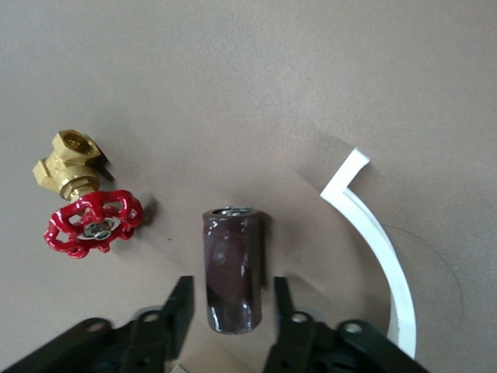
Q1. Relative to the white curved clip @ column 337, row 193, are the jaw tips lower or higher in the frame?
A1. lower

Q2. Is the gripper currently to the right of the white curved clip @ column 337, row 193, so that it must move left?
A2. no

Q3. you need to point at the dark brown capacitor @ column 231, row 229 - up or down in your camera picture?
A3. up

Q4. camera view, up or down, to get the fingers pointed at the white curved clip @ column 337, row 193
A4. up

